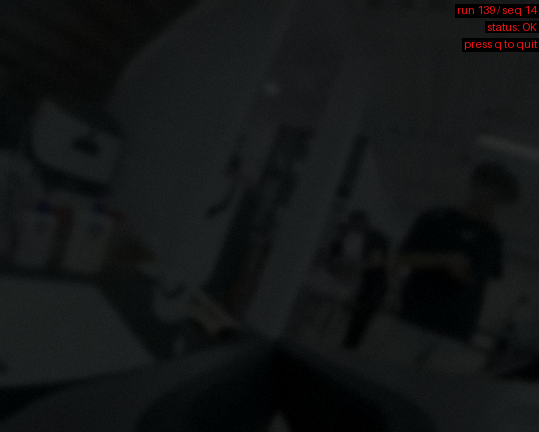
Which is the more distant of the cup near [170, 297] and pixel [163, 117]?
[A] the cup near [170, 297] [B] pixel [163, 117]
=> [B] pixel [163, 117]
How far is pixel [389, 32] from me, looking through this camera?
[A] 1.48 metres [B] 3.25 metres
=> [A] 1.48 metres
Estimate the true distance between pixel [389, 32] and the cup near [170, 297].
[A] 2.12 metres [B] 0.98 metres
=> [A] 2.12 metres
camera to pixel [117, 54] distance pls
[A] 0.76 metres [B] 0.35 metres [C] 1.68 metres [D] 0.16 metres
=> [C] 1.68 metres
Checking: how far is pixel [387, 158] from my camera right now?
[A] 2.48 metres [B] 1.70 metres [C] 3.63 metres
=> [C] 3.63 metres
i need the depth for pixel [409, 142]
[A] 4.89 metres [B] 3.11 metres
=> [B] 3.11 metres
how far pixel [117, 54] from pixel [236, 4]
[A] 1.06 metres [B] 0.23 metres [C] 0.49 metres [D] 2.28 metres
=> [A] 1.06 metres
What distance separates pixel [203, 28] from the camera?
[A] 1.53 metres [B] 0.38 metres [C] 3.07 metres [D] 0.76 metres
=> [A] 1.53 metres
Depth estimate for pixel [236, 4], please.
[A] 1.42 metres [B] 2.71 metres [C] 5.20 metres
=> [A] 1.42 metres
